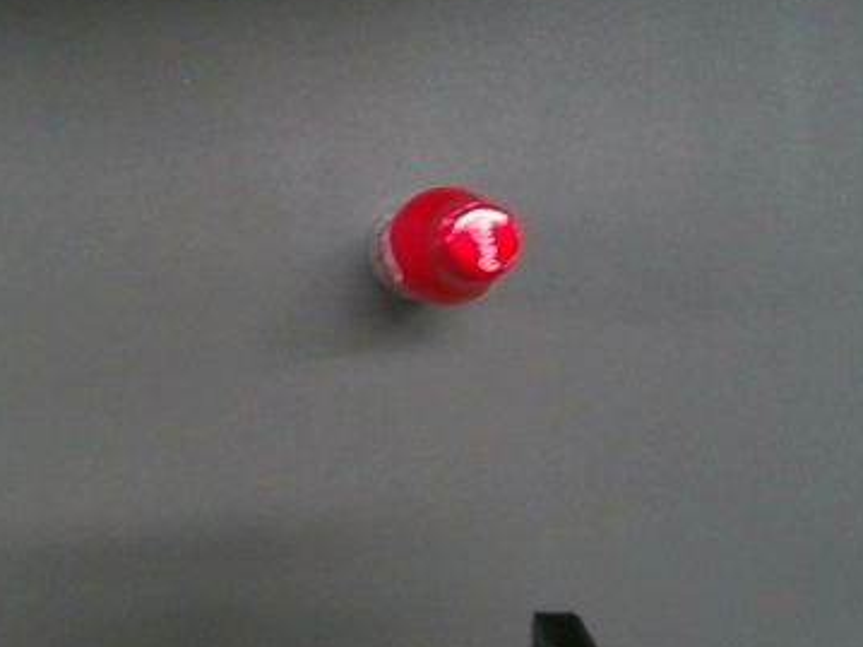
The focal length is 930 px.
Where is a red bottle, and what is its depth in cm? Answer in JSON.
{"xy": [448, 244], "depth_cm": 36.0}
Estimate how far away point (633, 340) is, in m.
0.514
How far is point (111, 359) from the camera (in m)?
0.504
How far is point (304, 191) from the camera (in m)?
0.503
